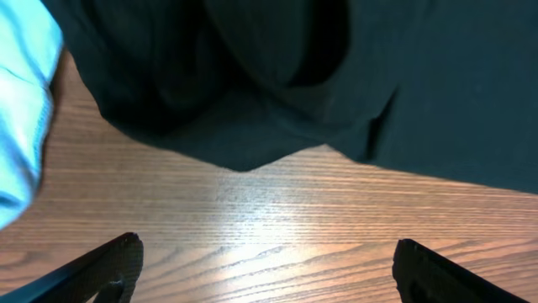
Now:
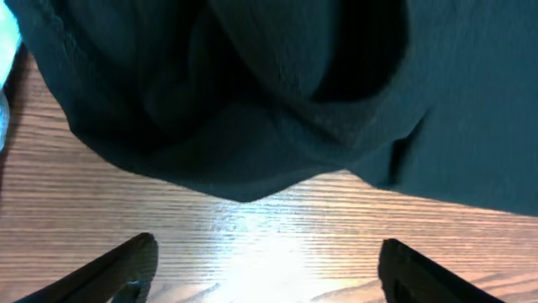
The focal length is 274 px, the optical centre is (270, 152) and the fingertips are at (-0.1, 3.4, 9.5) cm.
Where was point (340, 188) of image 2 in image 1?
[325, 164]
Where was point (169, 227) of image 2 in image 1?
[180, 198]
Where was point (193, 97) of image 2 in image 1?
[199, 88]
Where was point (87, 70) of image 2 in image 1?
[113, 66]
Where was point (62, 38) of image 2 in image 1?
[95, 43]
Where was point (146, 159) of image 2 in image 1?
[161, 138]
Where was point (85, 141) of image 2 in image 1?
[112, 125]
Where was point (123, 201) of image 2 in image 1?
[143, 176]
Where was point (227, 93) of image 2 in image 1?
[226, 85]
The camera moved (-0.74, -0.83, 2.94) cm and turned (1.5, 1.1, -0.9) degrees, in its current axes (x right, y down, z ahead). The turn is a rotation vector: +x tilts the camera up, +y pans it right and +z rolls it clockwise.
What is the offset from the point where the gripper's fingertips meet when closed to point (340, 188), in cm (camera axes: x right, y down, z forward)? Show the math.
In image 1: (325, 164)
Lens distortion: small
Corrected for the turn = (325, 164) rotated by (-1.5, -1.1, 0.9) degrees = (319, 172)
Shift in x = 319 - 340 = -21 px
Pixels from centre = 319 - 270 = 49 px
Depth = (focal length * move right - pixels from centre * move ahead) / shift = (274 * (-0.74) - 49 * 2.94) / (-21) = (-202.76 - 144.06) / (-21) = -346.82 / (-21) = 16.5 cm
Right of the camera = (x - centre x) * depth / focal length = (340 - 270) * 16.5 / 274 = 4.2 cm
Down from the camera = (y - centre y) * depth / focal length = (188 - 152) * 16.5 / 274 = 2.2 cm
Offset = (right, down, depth) - fingertips = (4.2, 2.2, 16.5) - (-0.1, 3.4, 9.5) = (4.3, -1.2, 7.0) cm
Between the fingers? no
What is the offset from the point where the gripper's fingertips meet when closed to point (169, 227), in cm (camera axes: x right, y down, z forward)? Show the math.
In image 1: (180, 198)
Lens distortion: small
Corrected for the turn = (180, 198) rotated by (-1.5, -1.1, 0.9) degrees = (173, 204)
Shift in y = 204 - 227 = -23 px
Pixels from centre = 204 - 152 = 52 px
Depth = (focal length * move down - pixels from centre * move ahead) / shift = (274 * (-0.83) - 52 * 2.94) / (-23) = (-227.42 - 152.88) / (-23) = -380.3 / (-23) = 16.5 cm
Right of the camera = (x - centre x) * depth / focal length = (169 - 270) * 16.5 / 274 = -6.1 cm
Down from the camera = (y - centre y) * depth / focal length = (227 - 152) * 16.5 / 274 = 4.5 cm
Offset = (right, down, depth) - fingertips = (-6.1, 4.5, 16.5) - (-0.1, 3.4, 9.5) = (-6.0, 1.1, 7.0) cm
Between the fingers? no
